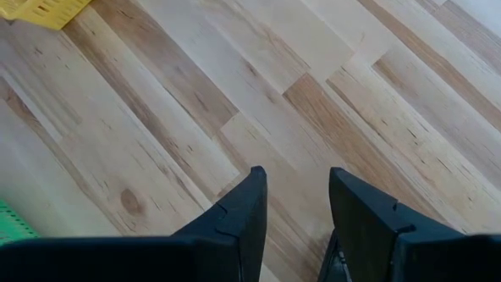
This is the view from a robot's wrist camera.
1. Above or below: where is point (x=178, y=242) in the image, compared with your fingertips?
Point (x=178, y=242) appears below the fingertips in the image.
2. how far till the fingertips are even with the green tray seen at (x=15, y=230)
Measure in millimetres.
About 127mm, forward only.
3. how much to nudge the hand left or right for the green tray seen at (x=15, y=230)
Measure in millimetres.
About 276mm left.
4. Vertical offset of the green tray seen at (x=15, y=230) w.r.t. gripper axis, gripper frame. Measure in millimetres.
About 135mm down.
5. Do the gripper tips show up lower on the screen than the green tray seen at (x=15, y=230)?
No.
